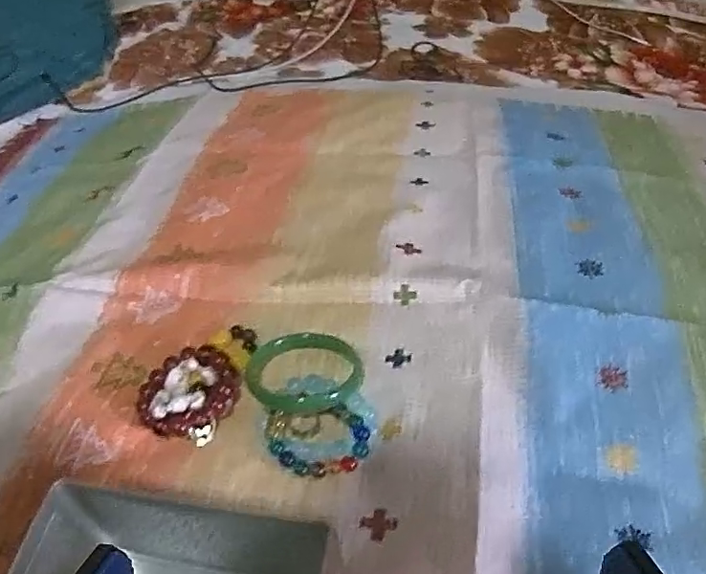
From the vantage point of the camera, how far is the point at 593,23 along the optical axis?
82.2cm

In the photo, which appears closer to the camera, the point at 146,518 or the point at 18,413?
the point at 146,518

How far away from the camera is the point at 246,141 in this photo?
2.059 ft

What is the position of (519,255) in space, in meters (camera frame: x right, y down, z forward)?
(0.129, -0.027, 0.449)

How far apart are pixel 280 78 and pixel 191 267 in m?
0.413

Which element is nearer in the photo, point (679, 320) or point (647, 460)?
point (647, 460)

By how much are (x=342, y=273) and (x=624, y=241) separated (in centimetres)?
23.8

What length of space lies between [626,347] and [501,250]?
0.131m

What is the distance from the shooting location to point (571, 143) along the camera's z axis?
0.601 meters

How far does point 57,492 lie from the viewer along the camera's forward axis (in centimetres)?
24.1

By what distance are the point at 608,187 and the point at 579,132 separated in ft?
0.402

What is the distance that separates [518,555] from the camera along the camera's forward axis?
263mm

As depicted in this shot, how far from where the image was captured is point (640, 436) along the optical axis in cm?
31.5

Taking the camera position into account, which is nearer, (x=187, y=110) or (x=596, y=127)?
(x=596, y=127)

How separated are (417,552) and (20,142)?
0.775 m

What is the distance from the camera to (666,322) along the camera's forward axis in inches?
14.99

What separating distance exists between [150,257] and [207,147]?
7.42 inches

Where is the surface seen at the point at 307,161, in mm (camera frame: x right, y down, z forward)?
(-46, -127, 584)

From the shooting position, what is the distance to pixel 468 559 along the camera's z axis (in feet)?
0.861

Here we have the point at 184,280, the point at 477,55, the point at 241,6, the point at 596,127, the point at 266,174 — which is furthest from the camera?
the point at 241,6

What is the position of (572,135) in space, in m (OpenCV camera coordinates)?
(0.241, -0.177, 0.616)

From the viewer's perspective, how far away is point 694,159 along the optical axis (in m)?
0.583

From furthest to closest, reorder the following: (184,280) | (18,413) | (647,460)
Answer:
(184,280) > (18,413) > (647,460)
